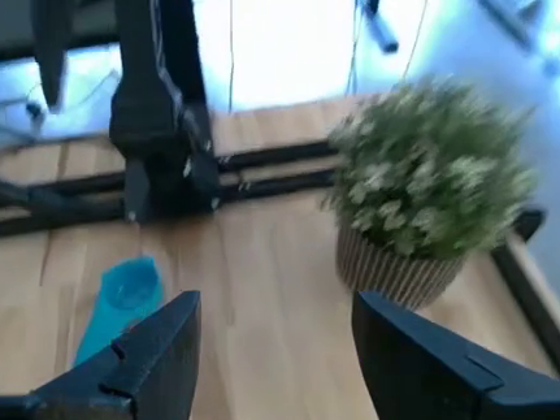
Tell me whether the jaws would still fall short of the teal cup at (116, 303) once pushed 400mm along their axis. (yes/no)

No

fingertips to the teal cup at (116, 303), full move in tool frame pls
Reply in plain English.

The hand-frame displacement from the fingertips to the teal cup at (116, 303) is 5.9in left, 7.0in down and 12.2in forward.

